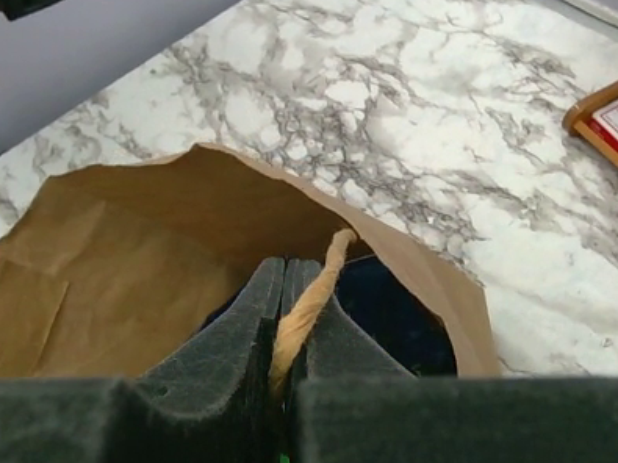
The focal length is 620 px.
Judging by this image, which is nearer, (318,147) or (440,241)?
(440,241)

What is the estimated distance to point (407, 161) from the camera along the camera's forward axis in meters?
0.628

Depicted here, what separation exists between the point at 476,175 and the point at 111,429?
0.596m

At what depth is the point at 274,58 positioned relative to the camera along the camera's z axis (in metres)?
0.765

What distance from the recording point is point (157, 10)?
82.3cm

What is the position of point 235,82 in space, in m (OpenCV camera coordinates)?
(-0.091, -0.186, 0.757)

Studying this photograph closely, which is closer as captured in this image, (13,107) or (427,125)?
(427,125)

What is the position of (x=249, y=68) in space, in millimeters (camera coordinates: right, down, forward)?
(-75, -206, 767)

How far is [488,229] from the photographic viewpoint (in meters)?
0.565

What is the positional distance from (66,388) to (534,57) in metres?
0.715

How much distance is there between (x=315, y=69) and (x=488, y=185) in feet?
0.882

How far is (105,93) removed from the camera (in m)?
0.805

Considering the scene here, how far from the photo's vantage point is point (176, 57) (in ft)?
2.669

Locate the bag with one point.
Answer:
[111, 268]

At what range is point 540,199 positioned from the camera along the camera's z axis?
1.867 feet

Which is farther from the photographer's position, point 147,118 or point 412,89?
point 147,118

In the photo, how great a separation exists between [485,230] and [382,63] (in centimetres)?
26.0

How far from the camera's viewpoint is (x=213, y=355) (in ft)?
0.286
